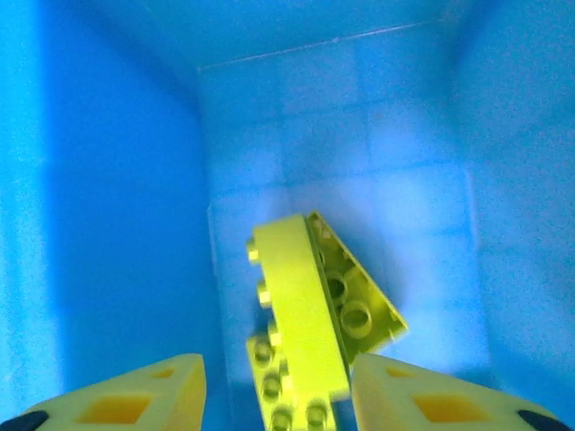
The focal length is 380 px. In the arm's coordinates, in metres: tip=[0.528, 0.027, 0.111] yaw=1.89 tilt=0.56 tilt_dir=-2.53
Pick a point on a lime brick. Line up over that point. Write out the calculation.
Lime brick: pixel (295, 315)
Going straight down, the gripper lands at: (297, 340)
Offset right in the image ≈ 0.000 m
Offset up in the image ≈ 0.009 m
Image right, in the arm's axes = (cos(yaw), sin(yaw)) = (cos(1.89), sin(1.89)) = (-0.314, 0.949)
Image up, in the arm's axes = (-sin(yaw), cos(yaw)) = (-0.949, -0.314)
Move = offset right * image right + offset up * image up = 0.000 * (-0.314, 0.949) + 0.009 * (-0.949, -0.314) = (-0.009, -0.003) m
New position = tip + move = (0.528, 0.027) + (-0.009, -0.003) = (0.519, 0.024) m
Length of the move = sqrt((-0.009)^2 + (-0.003)^2) = 0.009 m
Lined up to begin with (within 0.02 m)? 0.009 < 0.02, so yes
